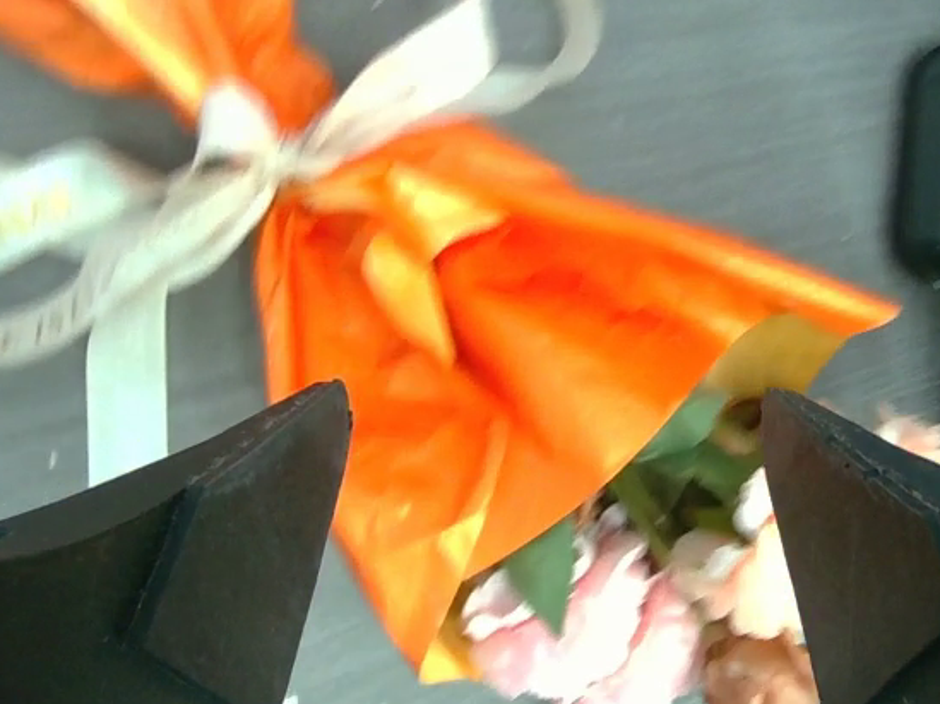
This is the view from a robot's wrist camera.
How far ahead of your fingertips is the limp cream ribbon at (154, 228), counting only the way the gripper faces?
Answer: ~8.1 cm
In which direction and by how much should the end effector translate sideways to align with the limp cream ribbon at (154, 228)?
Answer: left by 12.2 cm
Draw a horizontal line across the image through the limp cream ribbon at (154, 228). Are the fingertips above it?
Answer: no
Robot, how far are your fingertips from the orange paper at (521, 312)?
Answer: ~11.1 cm
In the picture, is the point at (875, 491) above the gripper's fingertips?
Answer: no
